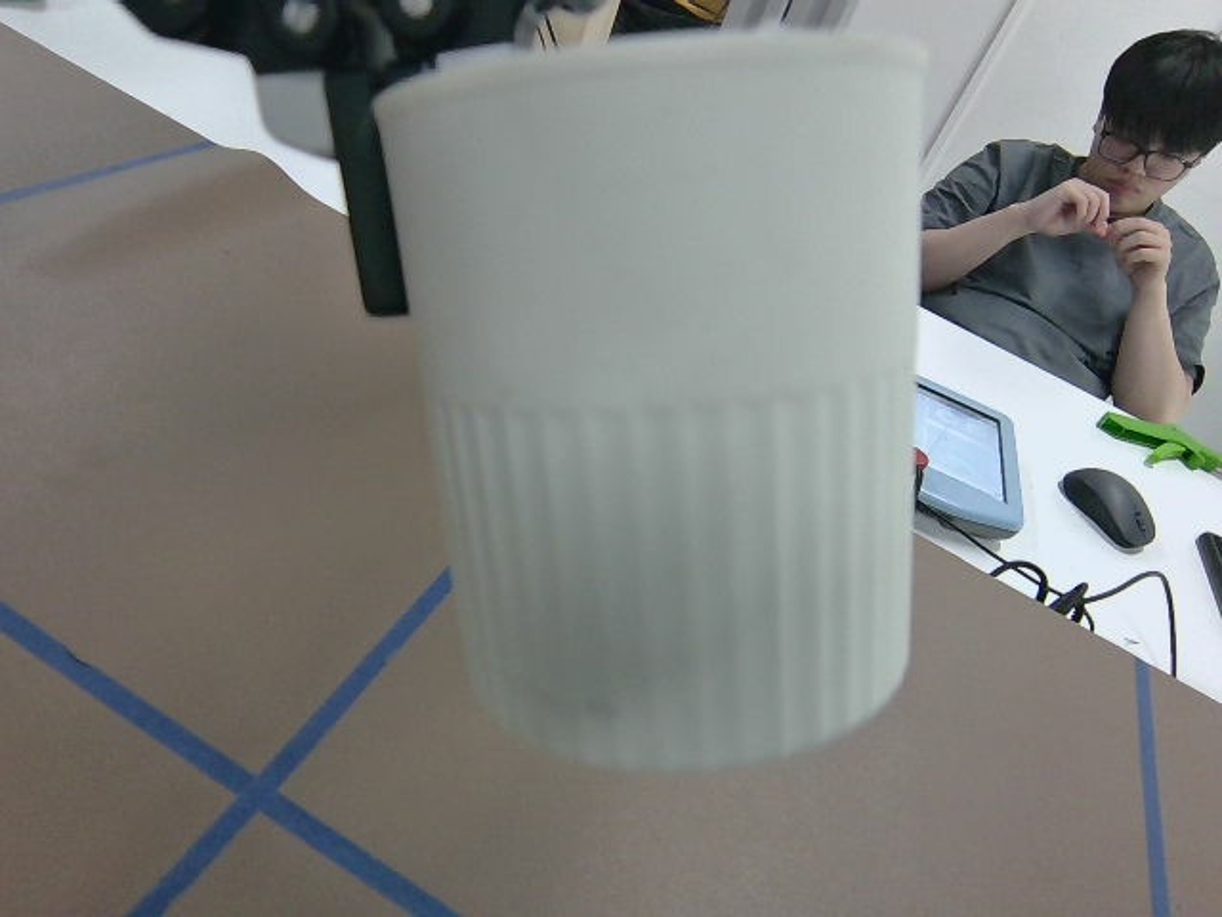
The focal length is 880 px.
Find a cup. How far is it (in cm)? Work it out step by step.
Position in the image: (659, 230)
Edge pixels: (648, 38), (665, 769)
Apparent span = sqrt((665 - 648)**2 + (769 - 38)**2) = 731 px
True span ~ 11.6 cm
Depth = focal length * true span / apparent span = 880 * 11.6 / 731 = 14.0 cm
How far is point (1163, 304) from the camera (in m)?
1.35
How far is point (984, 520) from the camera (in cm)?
82.0
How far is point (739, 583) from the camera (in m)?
0.14
